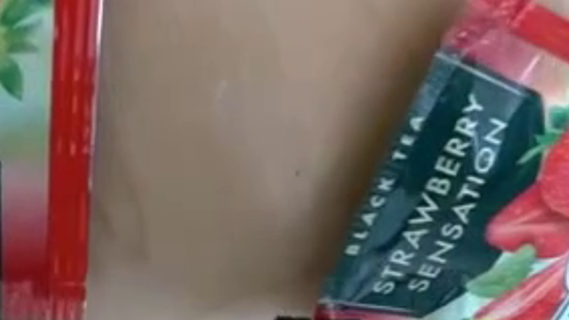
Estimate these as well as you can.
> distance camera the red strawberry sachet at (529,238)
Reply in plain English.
The range from the camera to the red strawberry sachet at (529,238) is 4.3 inches.
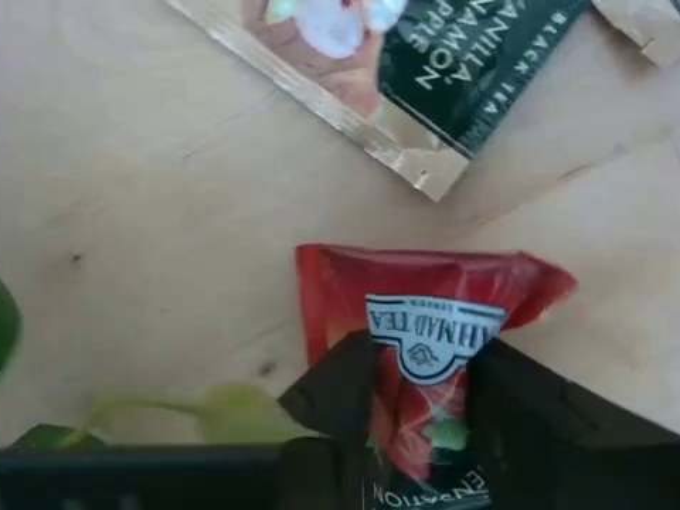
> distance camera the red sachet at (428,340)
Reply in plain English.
The range from the camera to the red sachet at (428,340) is 3.2 inches.
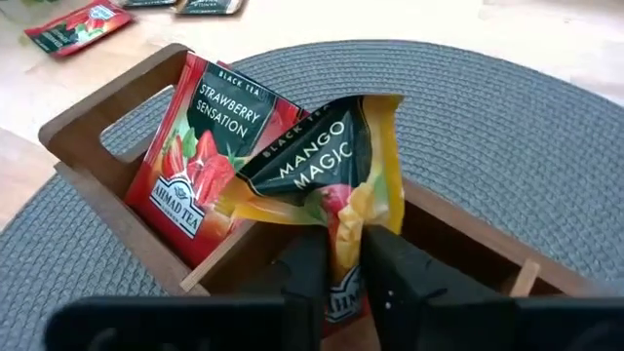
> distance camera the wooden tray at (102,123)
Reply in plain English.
The range from the camera to the wooden tray at (102,123) is 4.9 inches.
